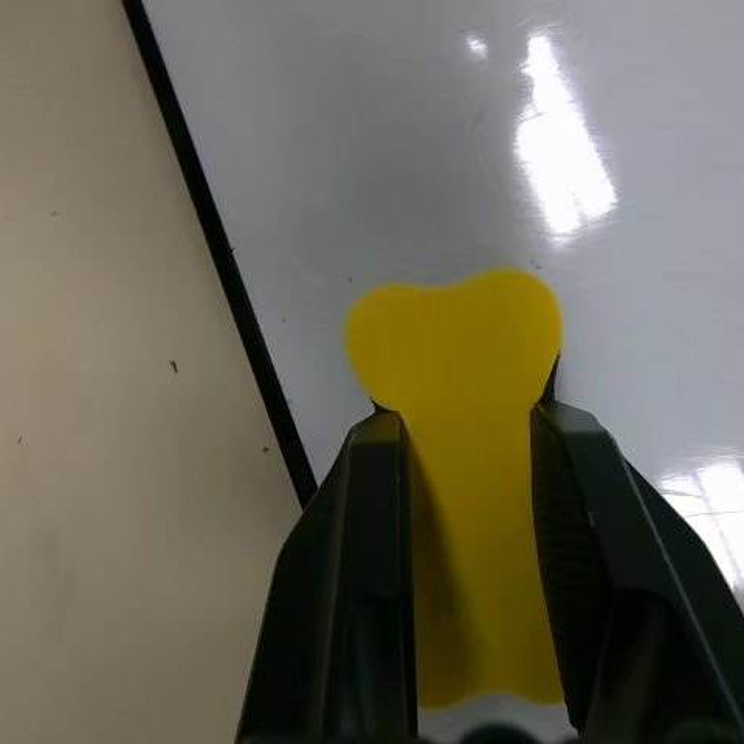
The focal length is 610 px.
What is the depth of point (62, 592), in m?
0.122
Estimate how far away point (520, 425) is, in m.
0.092
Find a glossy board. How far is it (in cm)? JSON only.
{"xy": [416, 140], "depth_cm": 13.0}
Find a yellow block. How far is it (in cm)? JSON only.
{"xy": [456, 357], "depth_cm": 9.3}
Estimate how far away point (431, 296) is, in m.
0.094
